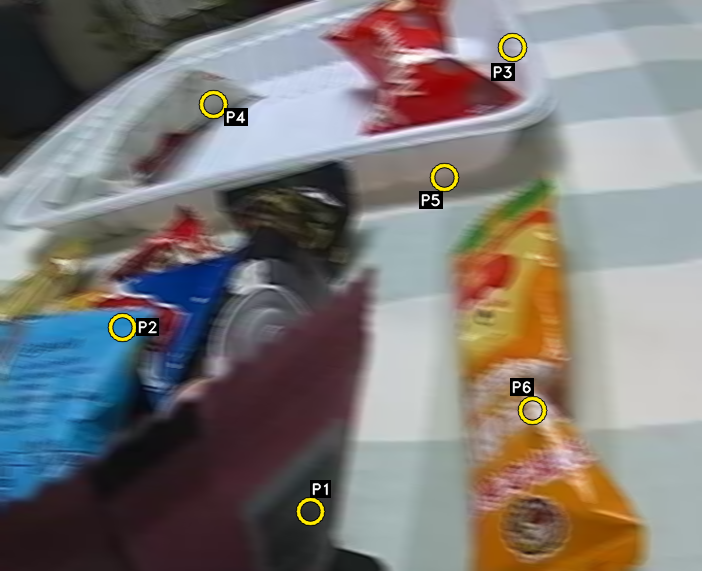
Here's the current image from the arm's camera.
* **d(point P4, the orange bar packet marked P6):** 320 mm
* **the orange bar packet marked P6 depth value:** 140 mm
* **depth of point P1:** 64 mm
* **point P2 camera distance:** 159 mm
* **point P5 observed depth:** 261 mm
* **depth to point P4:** 394 mm
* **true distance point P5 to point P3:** 88 mm
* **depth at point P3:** 289 mm
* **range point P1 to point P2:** 112 mm
